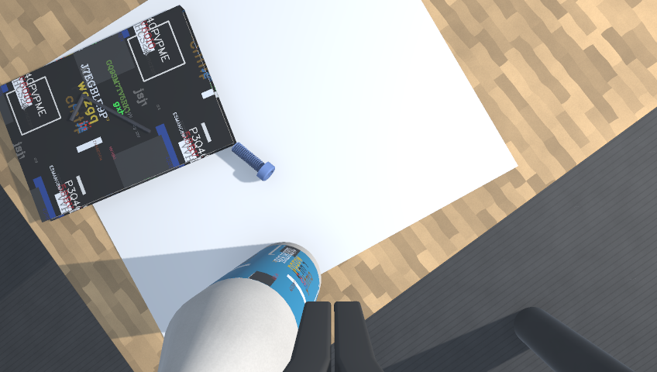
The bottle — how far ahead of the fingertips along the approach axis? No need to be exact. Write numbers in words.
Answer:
Four centimetres.
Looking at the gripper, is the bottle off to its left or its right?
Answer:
Left.
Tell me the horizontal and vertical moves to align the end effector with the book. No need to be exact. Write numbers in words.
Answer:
Left by twenty centimetres / up by one centimetre.
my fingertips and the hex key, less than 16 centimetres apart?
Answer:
No.
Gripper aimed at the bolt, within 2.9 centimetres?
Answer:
No.
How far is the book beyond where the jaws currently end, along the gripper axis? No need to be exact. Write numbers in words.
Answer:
Twenty-two centimetres.
